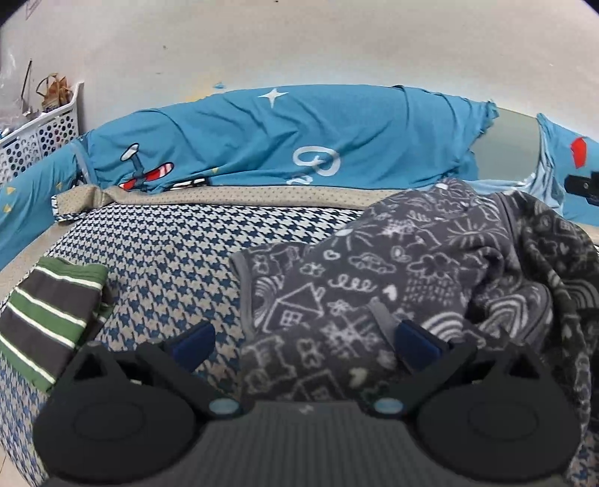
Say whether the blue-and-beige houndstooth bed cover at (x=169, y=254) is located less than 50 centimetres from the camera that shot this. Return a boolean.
True
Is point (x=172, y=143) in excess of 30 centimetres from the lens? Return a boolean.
True
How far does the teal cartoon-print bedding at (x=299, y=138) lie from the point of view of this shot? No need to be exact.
41 centimetres.
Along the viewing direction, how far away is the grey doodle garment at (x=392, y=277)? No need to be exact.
21 centimetres.
